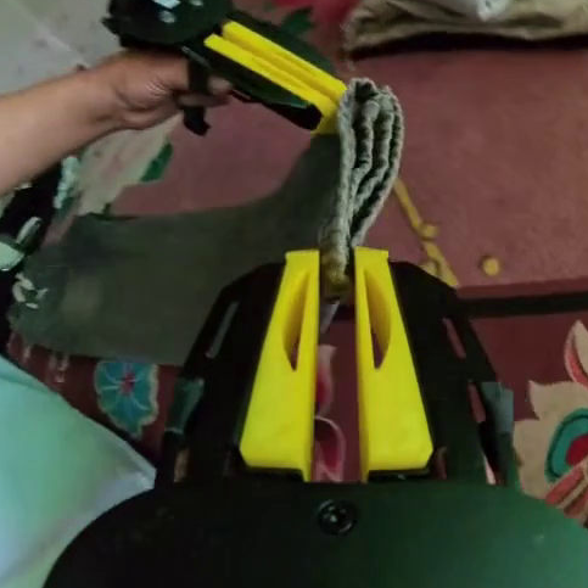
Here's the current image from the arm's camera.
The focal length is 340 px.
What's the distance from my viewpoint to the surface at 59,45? approximately 175.6 centimeters
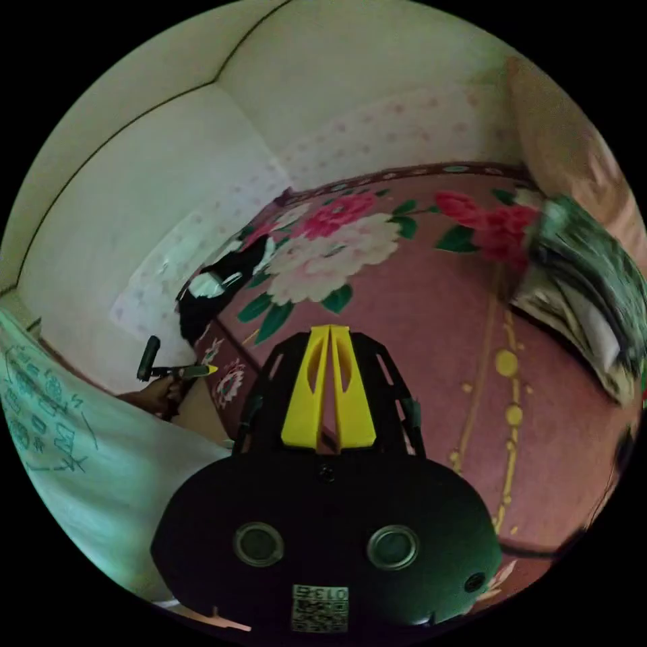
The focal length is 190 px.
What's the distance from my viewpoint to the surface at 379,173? approximately 131.1 centimeters
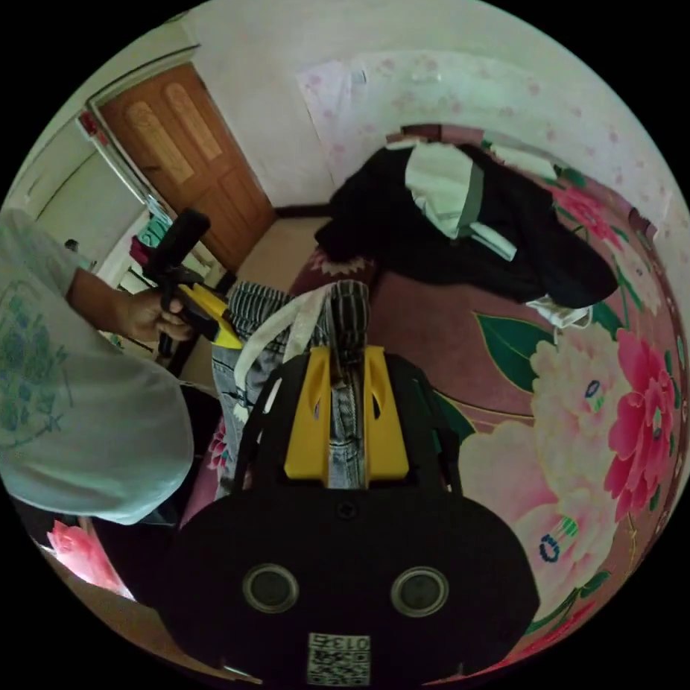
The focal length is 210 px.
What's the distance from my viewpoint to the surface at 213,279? approximately 167.7 centimeters
